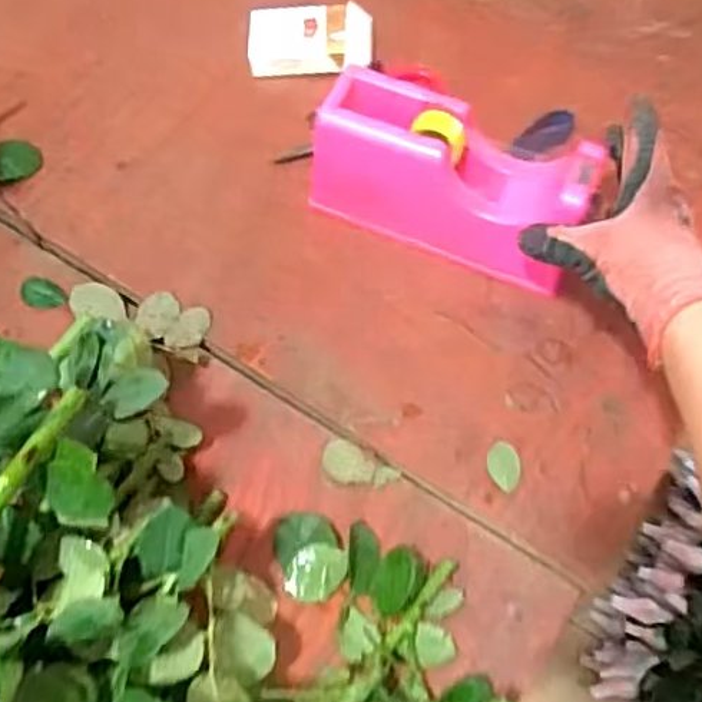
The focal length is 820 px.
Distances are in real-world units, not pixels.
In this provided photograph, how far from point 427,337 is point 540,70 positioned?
292 millimetres

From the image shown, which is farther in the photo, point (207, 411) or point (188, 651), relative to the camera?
point (207, 411)

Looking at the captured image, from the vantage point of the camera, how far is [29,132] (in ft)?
2.247

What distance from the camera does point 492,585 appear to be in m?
0.517

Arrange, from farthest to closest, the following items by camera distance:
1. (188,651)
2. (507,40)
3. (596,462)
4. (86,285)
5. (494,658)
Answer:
1. (507,40)
2. (86,285)
3. (596,462)
4. (494,658)
5. (188,651)

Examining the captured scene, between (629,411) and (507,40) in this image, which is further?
(507,40)

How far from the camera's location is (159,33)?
2.461 feet

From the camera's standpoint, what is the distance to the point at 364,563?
0.510 m

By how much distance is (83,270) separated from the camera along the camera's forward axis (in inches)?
24.66

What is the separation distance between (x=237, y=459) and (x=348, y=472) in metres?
0.077

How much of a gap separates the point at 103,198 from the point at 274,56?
19.3 centimetres

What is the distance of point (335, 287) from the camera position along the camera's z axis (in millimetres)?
622

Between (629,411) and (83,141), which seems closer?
(629,411)

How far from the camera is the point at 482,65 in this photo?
2.435 feet

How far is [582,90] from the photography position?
729 mm

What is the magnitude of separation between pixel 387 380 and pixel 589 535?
0.559 feet

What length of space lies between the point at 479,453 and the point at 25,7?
588mm

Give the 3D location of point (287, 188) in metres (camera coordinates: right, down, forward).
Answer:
(-0.051, -0.128, 0.660)

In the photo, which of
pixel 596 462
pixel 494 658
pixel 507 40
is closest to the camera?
pixel 494 658

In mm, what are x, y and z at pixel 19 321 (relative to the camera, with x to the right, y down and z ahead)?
(-247, -22, 603)

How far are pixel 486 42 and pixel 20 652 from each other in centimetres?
63.4

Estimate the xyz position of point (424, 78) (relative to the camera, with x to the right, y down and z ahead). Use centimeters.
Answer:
(6.0, -22.4, 70.0)

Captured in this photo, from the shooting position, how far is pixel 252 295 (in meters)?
0.614
